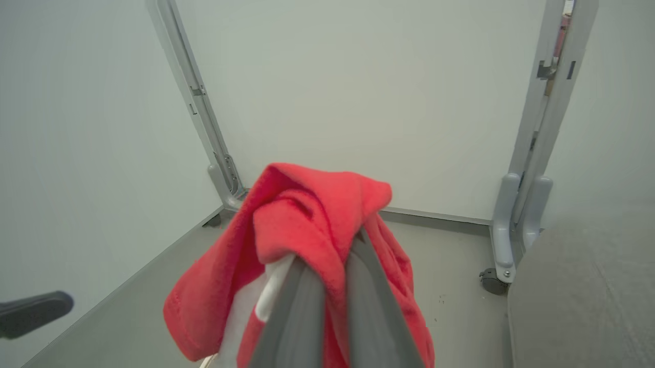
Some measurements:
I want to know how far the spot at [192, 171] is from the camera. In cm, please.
approx. 85.6 cm
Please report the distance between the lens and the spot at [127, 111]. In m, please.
approx. 0.661 m
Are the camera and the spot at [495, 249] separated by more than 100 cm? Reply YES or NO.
NO
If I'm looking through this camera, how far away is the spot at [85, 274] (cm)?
approx. 62.4 cm
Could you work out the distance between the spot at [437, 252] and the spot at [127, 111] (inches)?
approx. 37.6 in
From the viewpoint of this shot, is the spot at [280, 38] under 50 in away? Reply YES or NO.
YES
